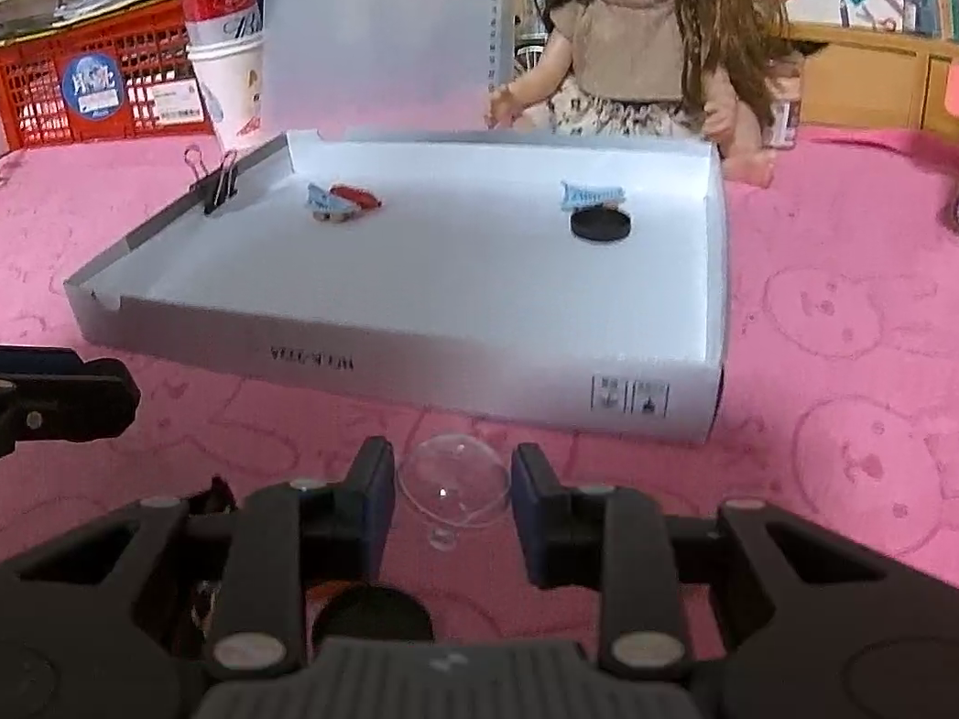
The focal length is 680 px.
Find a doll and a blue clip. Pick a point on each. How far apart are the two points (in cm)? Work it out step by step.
Doll: at (659, 3), depth ≈ 42.9 cm
Blue clip: at (578, 197), depth ≈ 38.8 cm
Offset across the image ≈ 16.2 cm
Depth offset = 42.9 − 38.8 = 4.1 cm
Straight-line distance = √(offset across the image² + depth offset²) = √(16.2² + 4.1²) = 16.7 cm
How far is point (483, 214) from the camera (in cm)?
39.6
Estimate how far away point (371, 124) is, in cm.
53.9
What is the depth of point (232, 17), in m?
0.523
